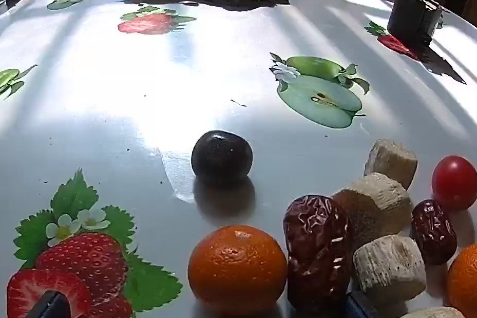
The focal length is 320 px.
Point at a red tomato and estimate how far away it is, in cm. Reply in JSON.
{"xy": [455, 183], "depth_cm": 12.2}
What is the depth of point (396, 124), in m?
0.177
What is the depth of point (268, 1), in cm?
30.3
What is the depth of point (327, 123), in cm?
17.3
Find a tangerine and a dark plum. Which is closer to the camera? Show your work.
Tangerine: pixel (237, 269), depth: about 9.3 cm
Dark plum: pixel (222, 157), depth: about 13.2 cm
Depths: 9.3 < 13.2
Closer: tangerine
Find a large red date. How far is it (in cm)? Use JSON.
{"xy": [318, 254], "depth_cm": 9.9}
